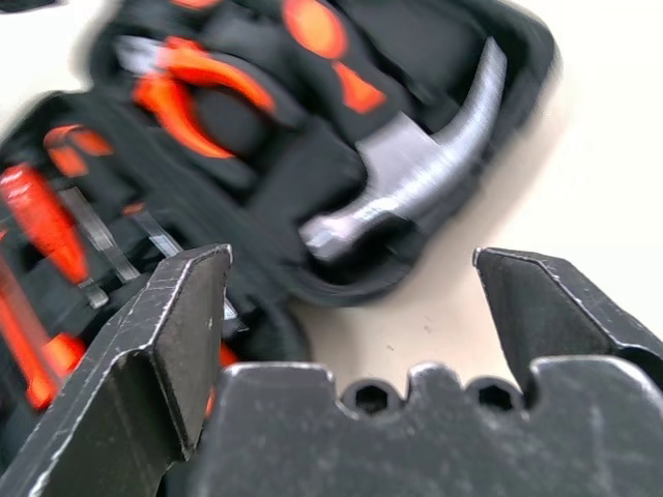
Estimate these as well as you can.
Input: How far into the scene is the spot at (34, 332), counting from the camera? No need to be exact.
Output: The depth is 19 centimeters.
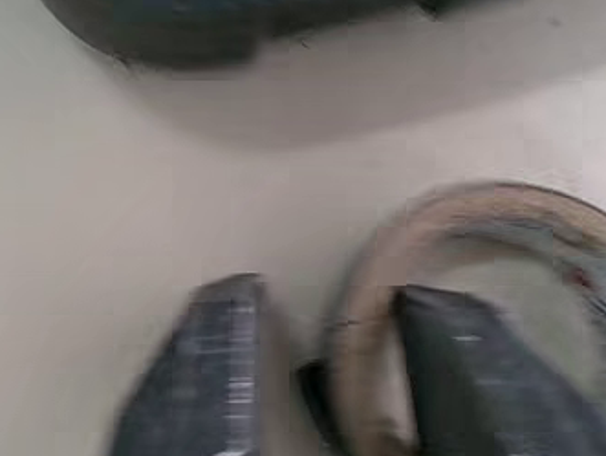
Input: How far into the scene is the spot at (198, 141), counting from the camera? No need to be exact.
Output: The depth is 11 centimeters.
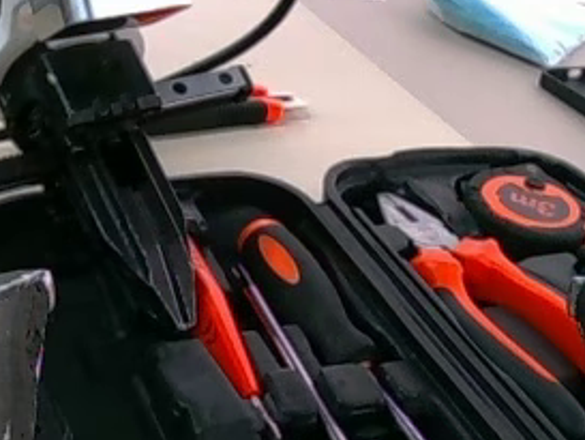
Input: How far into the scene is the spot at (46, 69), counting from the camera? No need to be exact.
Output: The depth is 28 centimeters.
